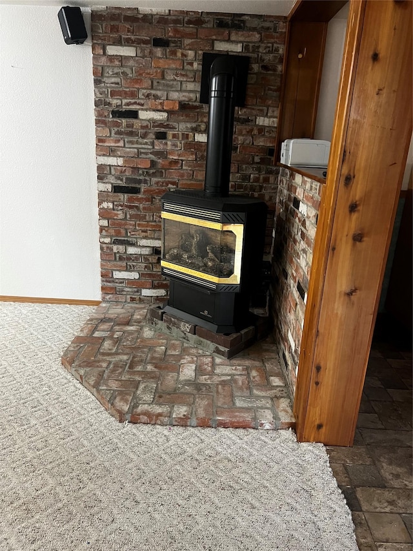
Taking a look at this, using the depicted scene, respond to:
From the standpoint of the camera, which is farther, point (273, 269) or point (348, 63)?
point (273, 269)

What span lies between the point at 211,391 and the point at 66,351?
0.95m

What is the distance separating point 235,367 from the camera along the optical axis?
234 centimetres

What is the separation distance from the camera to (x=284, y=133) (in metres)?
2.77

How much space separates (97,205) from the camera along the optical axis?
2.97m

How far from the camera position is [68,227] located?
9.95 feet

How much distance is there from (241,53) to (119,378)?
221cm

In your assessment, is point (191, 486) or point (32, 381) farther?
point (32, 381)

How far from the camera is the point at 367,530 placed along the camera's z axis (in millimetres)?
1435

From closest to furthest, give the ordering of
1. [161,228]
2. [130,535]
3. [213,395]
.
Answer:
[130,535] < [213,395] < [161,228]

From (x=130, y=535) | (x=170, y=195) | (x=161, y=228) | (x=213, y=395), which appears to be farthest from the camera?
(x=161, y=228)

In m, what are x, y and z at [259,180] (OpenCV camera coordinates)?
(0.39, -0.69, 2.91)

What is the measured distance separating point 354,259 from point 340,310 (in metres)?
0.22

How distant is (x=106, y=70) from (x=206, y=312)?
1.76m

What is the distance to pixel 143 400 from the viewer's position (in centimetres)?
201

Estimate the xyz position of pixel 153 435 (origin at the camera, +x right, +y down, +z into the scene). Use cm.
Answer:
(-24, 74, 183)

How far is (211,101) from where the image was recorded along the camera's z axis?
7.69 ft

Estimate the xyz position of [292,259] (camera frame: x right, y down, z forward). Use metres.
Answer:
(0.50, -0.09, 2.31)

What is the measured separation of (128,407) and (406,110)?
1745 millimetres

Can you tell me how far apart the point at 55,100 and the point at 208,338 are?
6.39 ft

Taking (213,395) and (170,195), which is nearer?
(213,395)

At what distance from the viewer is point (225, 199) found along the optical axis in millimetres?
2342

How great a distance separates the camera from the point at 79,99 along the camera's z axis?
2.76 meters
